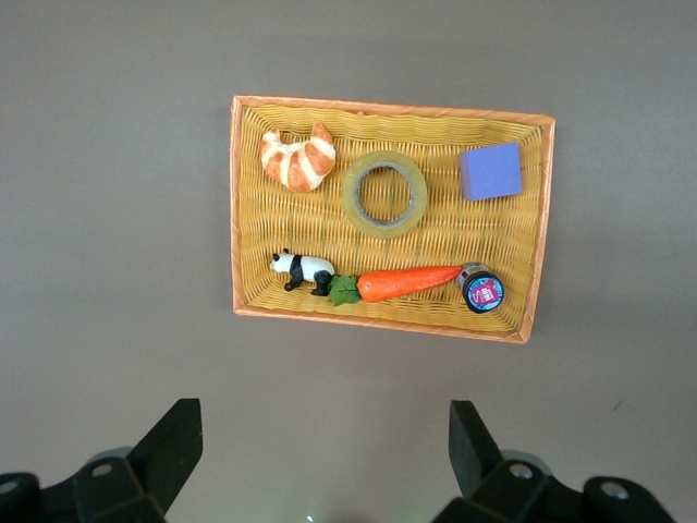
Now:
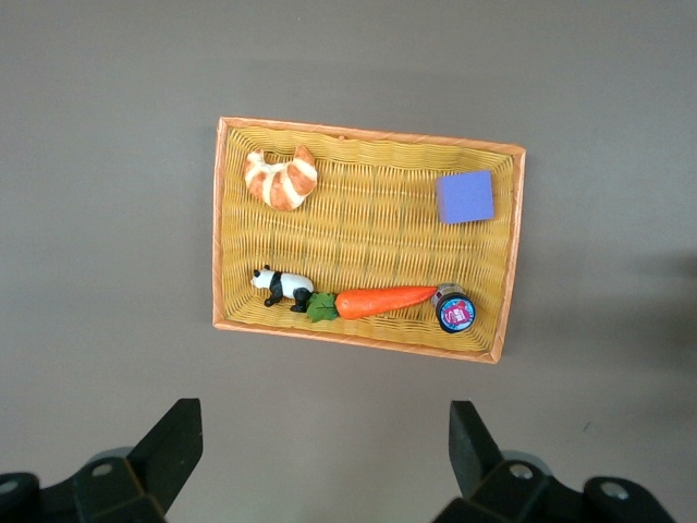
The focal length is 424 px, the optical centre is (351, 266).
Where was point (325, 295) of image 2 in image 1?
[346, 278]
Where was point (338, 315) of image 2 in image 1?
[360, 298]
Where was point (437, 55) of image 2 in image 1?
[458, 22]
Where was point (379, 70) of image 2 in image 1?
[397, 41]
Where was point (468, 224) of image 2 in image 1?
[493, 201]
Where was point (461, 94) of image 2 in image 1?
[484, 63]
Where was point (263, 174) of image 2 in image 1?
[279, 155]
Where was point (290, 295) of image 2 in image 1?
[310, 279]
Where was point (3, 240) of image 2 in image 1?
[19, 230]
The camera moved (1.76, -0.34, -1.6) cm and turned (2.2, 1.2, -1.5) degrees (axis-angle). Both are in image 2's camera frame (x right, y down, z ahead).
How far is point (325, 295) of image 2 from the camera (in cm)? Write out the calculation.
Match in image 1: (346, 278)
Lens distortion: small
With the camera's turn undone = (346, 278) rotated by (-2.2, -1.2, 1.5) degrees = (337, 294)
Parallax in x = 337 - 325 = 12 px
Pixels from centre = 337 - 351 = -14 px
Depth = (focal length * move right - pixels from centre * move ahead) / parallax = (424 * 1.76 - (-14) * (-1.6)) / 12 = (746.24 - 22.4) / 12 = 723.84 / 12 = 60.3 cm
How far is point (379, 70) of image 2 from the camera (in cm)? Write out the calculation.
Match in image 1: (397, 41)
Lens distortion: small
With the camera's turn undone = (397, 41) rotated by (-2.2, -1.2, 1.5) degrees = (393, 63)
Parallax in x = 393 - 379 = 14 px
Pixels from centre = 393 - 351 = 42 px
Depth = (focal length * move right - pixels from centre * move ahead) / parallax = (424 * 1.76 - 42 * (-1.6)) / 14 = (746.24 - (-67.2)) / 14 = 813.44 / 14 = 58.1 cm
